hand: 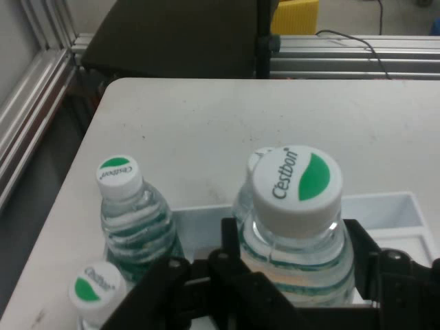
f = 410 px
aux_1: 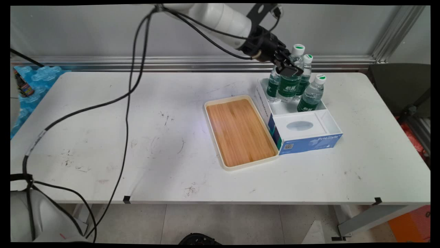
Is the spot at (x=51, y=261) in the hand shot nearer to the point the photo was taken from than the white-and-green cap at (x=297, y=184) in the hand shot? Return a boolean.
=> false
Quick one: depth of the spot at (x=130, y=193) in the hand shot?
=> approx. 0.308 m
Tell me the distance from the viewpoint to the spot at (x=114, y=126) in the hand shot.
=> approx. 0.614 m
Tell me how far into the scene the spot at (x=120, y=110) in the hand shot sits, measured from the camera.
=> approx. 0.637 m
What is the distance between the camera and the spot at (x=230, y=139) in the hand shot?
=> approx. 0.578 m
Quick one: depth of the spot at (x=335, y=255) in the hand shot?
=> approx. 0.152 m
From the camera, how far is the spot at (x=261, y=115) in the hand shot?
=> approx. 0.604 m
